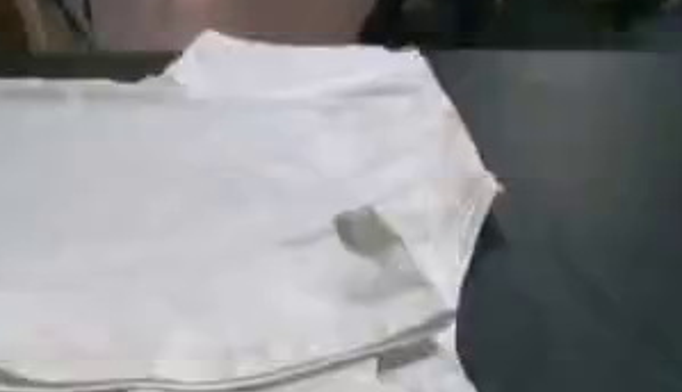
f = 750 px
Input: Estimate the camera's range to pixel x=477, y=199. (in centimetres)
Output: Maybe 37.5cm.
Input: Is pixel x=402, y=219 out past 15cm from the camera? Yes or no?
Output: Yes.
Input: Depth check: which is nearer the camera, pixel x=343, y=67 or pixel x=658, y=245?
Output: Pixel x=658, y=245 is in front.
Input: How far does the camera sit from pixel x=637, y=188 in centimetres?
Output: Roughly 40.2cm.
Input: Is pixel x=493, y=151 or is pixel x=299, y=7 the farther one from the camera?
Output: That would be pixel x=299, y=7.
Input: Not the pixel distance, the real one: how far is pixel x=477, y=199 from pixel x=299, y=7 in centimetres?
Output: Roughly 370.4cm.
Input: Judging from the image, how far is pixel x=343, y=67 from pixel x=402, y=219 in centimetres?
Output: My estimate is 24.5cm.
